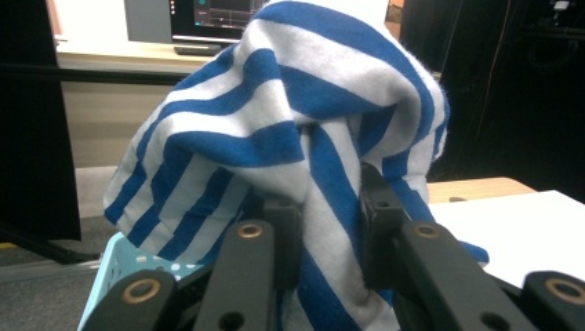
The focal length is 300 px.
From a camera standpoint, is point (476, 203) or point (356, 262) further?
point (476, 203)

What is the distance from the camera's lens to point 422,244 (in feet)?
0.214

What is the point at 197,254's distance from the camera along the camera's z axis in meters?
0.122

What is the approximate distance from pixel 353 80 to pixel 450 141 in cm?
160.4

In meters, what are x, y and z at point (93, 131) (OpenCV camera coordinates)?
(-0.821, -0.136, 1.222)

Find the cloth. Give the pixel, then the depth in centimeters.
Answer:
(304, 130), 9.0 centimeters

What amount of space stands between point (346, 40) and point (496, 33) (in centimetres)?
150.6

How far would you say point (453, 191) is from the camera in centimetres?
65.7

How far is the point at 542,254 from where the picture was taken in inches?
17.93

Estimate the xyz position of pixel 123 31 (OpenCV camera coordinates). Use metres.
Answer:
(-1.539, -1.216, 2.699)

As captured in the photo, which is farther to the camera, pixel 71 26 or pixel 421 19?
pixel 71 26

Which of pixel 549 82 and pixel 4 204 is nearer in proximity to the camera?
pixel 4 204

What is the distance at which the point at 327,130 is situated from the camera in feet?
0.289

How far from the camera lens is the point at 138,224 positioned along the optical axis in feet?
0.415

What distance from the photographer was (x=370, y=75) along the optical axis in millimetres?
82

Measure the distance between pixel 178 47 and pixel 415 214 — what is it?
1568 mm

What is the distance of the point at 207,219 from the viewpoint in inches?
4.37

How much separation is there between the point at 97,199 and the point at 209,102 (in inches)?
66.22
